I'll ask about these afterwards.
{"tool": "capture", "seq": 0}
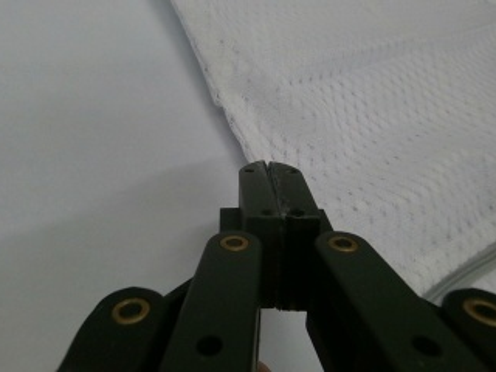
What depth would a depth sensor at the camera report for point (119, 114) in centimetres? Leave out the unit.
14.1

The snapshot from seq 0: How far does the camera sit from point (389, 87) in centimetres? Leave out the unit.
20.9

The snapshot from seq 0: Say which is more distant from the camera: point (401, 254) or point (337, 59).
point (337, 59)

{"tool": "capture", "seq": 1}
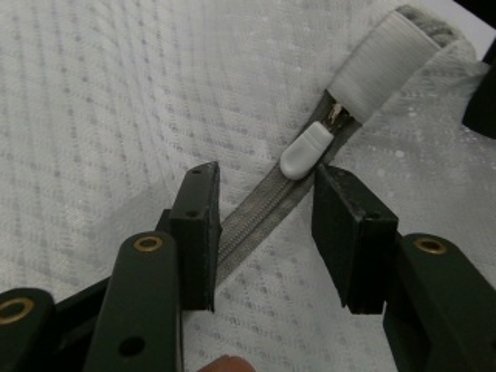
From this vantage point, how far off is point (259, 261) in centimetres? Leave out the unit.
12.0

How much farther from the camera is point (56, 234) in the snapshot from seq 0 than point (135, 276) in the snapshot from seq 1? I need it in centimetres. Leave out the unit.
5.5

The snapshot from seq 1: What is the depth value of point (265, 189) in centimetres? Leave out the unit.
13.0

